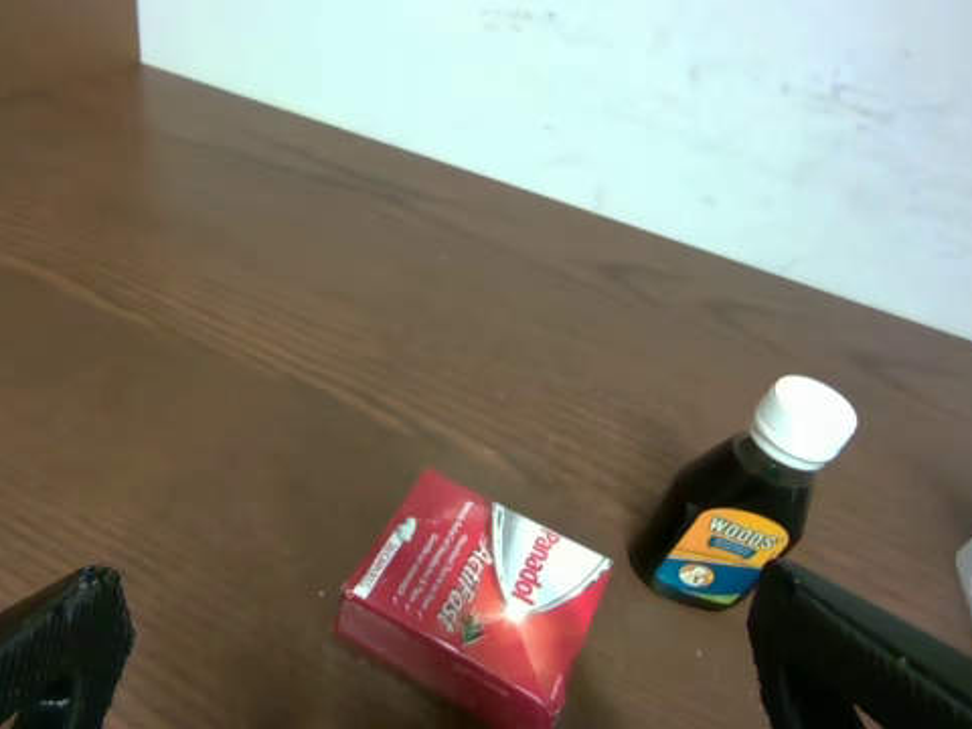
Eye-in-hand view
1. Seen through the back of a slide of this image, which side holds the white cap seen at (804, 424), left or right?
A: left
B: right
A: left
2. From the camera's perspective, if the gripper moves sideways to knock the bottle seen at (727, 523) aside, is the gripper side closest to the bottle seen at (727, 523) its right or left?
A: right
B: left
A: right
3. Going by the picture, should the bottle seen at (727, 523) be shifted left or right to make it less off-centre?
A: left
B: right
A: left
